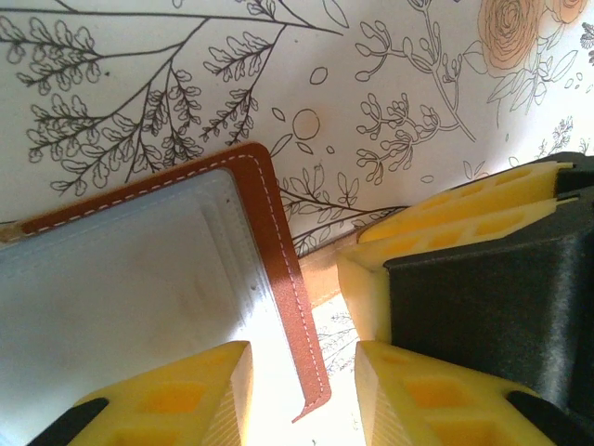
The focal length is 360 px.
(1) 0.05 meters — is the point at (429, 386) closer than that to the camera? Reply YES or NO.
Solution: NO.
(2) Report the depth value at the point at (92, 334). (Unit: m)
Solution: About 0.090 meters.
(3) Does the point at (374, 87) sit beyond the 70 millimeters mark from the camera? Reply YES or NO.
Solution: YES.
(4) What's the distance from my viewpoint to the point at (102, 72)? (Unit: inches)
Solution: About 3.0 inches.
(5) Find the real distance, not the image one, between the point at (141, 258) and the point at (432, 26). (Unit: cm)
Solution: About 11.4 centimeters.
